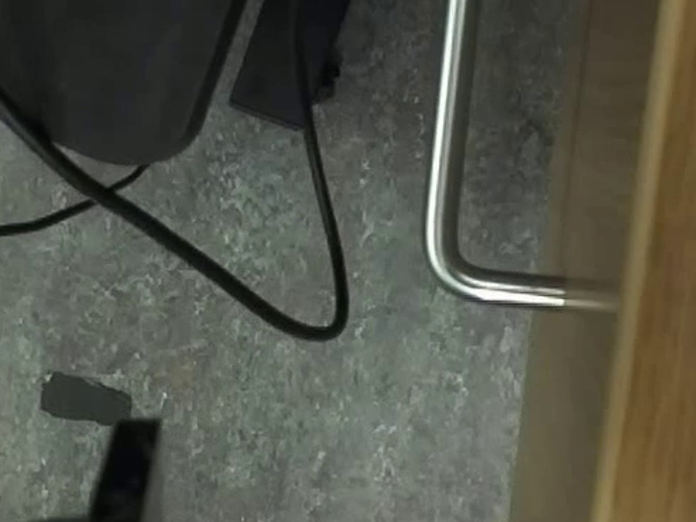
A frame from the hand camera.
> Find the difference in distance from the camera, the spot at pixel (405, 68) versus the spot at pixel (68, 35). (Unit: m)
0.704 m
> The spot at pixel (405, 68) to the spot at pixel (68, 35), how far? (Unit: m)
0.724 m
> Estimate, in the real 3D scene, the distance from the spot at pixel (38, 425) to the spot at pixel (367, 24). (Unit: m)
0.507 m
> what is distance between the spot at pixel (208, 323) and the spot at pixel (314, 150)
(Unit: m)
0.202 m
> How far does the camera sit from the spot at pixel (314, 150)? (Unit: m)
0.929 m
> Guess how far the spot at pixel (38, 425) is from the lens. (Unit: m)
1.019 m
